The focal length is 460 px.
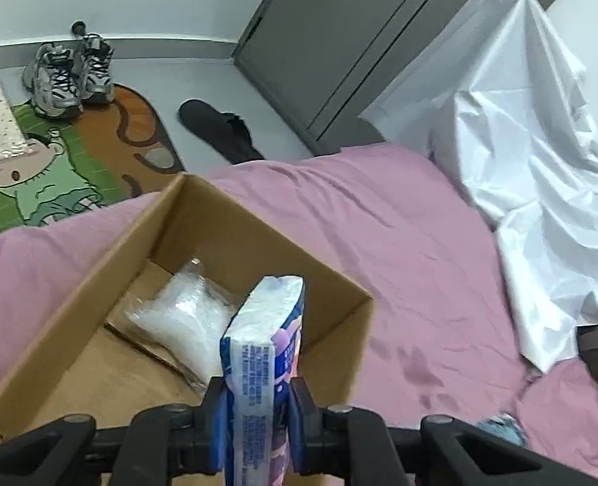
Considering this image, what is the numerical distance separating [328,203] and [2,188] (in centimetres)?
66.2

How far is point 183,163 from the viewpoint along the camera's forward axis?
1.066 m

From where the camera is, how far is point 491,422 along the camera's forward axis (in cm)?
29.7

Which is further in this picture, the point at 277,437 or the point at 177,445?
the point at 277,437

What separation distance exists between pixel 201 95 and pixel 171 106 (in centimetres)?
14.9

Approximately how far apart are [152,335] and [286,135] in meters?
1.220

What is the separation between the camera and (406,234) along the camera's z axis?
0.522 metres

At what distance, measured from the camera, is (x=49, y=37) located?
0.991m

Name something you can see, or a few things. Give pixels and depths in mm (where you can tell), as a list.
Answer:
- tissue pack [261, 361]: 122 mm
- cardboard box [68, 336]
- pink bed [417, 251]: 517 mm
- clear plastic bag [182, 318]

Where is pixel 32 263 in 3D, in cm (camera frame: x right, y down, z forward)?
(-17.5, 1.1, 26.4)

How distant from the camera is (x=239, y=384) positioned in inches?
4.86

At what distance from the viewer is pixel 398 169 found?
0.611 meters

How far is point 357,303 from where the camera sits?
0.290m

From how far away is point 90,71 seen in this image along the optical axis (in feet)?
3.195

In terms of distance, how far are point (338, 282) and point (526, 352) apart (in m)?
0.357

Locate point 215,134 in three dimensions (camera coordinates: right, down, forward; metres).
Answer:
(-0.213, -0.284, 1.147)

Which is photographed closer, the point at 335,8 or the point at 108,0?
the point at 108,0
